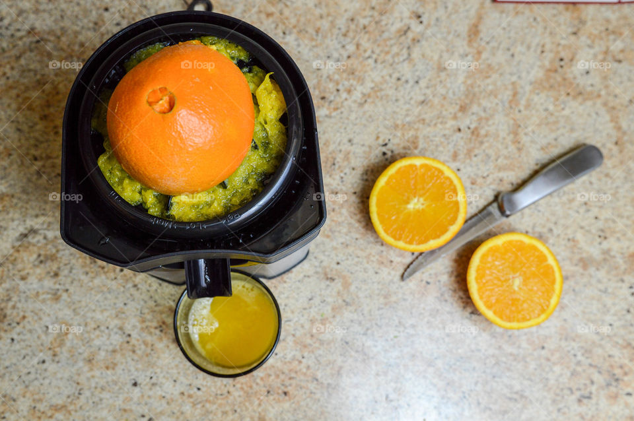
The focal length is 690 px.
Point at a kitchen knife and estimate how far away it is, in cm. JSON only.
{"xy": [516, 200], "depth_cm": 54.1}
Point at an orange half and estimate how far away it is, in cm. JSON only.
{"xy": [514, 280], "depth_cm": 52.3}
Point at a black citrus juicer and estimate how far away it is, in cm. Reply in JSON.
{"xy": [199, 241], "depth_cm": 40.5}
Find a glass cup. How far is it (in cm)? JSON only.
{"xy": [200, 356], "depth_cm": 49.7}
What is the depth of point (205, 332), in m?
0.505
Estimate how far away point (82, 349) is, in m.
0.527
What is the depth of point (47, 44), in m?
0.535
